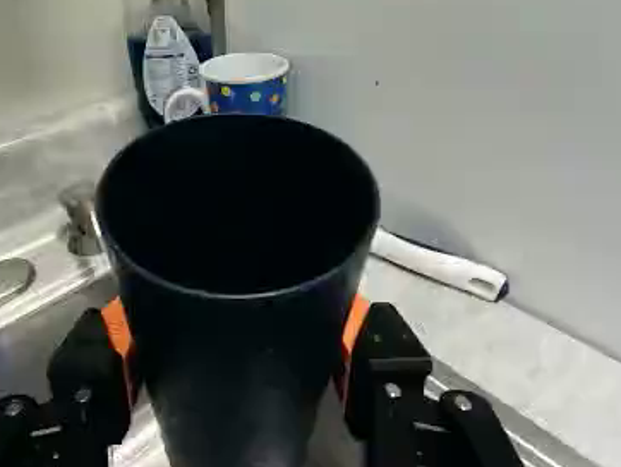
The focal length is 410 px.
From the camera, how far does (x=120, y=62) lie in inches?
16.82

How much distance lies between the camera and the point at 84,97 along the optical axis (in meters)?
0.414

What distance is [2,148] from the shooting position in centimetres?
35.1

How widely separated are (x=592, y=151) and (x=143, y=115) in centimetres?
40.7

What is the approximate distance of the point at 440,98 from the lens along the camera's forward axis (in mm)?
334

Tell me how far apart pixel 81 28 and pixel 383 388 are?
44.2cm

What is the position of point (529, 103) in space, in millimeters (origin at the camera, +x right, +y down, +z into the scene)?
(143, -87, 299)

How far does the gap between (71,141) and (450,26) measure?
37.0 centimetres

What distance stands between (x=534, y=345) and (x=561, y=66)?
7.72 inches

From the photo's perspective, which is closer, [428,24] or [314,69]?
[428,24]

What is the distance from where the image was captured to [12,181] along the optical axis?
368 mm

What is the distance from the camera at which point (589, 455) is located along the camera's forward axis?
281mm

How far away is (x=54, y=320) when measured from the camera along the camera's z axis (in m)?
0.332

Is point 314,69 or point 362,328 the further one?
point 314,69

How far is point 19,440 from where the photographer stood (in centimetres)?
10.1

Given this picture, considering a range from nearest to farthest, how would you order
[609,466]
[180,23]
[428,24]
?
[609,466] < [428,24] < [180,23]

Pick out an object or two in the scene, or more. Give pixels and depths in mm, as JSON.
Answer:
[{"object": "white handle", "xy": [441, 268], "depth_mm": 375}, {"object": "bottle", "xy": [168, 62], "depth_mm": 391}, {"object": "paper cup", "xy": [251, 95], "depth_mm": 365}]

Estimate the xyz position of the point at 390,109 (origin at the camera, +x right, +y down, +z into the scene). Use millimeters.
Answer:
(66, -107, 364)
